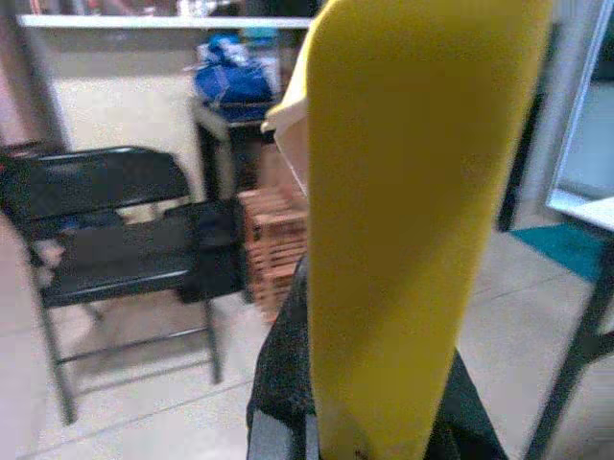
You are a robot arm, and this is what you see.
At what distance from the camera does the surface at [124, 172] appear?
A: 0.41 m
B: 0.89 m
B: 0.89 m

At what distance from the camera does the surface at [395, 273] appear?
A: 0.04 m
B: 0.06 m
B: 0.06 m

At what distance from the camera does the surface at [258, 247] appear?
A: 1.18 m
B: 0.84 m
A: 1.18 m

At what distance from the camera does the surface at [106, 294] appear?
A: 1.57 m
B: 0.92 m
B: 0.92 m

